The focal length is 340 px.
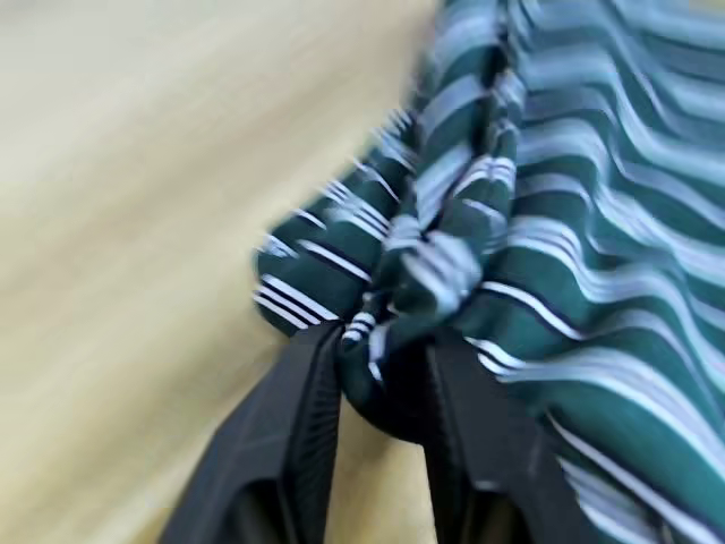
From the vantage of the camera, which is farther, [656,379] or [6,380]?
[6,380]

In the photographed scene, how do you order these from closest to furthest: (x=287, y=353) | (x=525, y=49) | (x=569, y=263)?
(x=287, y=353) < (x=569, y=263) < (x=525, y=49)

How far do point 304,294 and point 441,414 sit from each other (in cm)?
6.0

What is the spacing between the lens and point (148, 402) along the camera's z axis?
4.49 inches

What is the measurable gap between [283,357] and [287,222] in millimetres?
80

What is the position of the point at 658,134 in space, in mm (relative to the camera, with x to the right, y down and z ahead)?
(122, -67, 144)

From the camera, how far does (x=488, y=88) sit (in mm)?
134

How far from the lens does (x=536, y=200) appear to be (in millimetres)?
115

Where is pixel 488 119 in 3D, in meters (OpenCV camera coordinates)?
(0.044, -0.064, 0.126)

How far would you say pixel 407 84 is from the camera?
0.590 feet

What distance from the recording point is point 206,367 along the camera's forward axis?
119 millimetres

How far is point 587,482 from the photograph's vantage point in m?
0.082

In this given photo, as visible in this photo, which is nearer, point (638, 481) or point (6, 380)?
point (638, 481)

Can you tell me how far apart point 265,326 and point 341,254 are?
0.040 m

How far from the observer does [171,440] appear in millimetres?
109

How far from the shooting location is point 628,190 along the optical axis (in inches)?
5.16

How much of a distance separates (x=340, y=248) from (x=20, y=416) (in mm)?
120

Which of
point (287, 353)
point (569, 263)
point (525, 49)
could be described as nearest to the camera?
point (287, 353)

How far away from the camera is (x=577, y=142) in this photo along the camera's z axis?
0.415ft

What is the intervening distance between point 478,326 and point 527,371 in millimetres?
17

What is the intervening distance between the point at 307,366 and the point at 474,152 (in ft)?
0.317

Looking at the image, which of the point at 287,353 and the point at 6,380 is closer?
the point at 287,353

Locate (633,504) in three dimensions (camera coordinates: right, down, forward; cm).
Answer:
(6.4, 5.1, 8.2)
